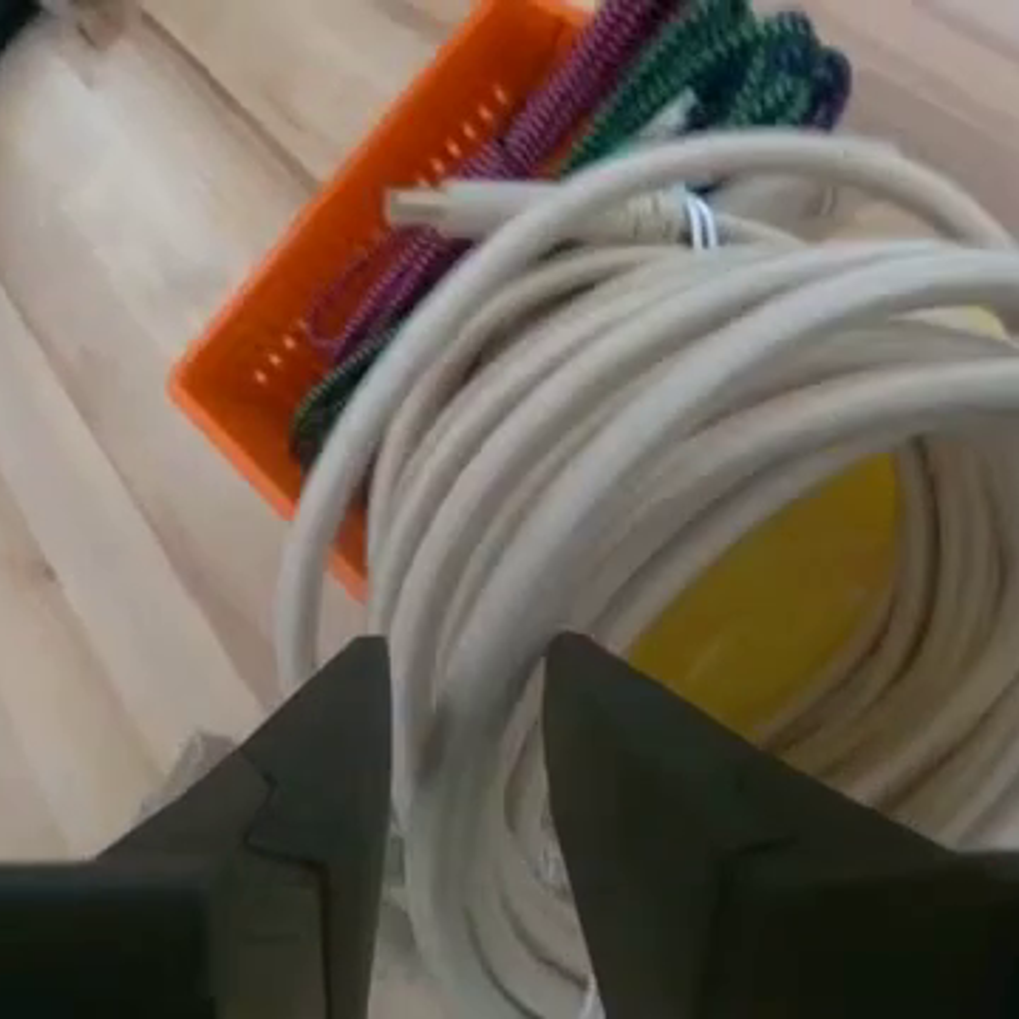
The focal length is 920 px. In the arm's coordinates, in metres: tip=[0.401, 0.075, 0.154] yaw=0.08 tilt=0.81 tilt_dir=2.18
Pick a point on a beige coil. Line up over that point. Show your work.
Beige coil: pixel (474, 612)
Going straight down, the gripper lands at: (470, 670)
Gap right in the picture ~ 0.001 m
Gap up in the picture ~ 0.006 m
Picture right, in the arm's axes = (cos(yaw), sin(yaw)) = (cos(0.08), sin(0.08)) = (0.997, 0.080)
Picture up, in the arm's axes = (-sin(yaw), cos(yaw)) = (-0.080, 0.997)
Move = gap right * picture right + gap up * picture up = 0.001 * (0.997, 0.080) + 0.006 * (-0.080, 0.997) = (0.001, 0.006) m
Target = tip + move = (0.401, 0.075) + (0.001, 0.006) = (0.402, 0.081) m
Length of the move = sqrt(0.001**2 + 0.006**2) = 0.006 m
Lined up before moving (within 0.02 m)? 0.006 < 0.02, so yes
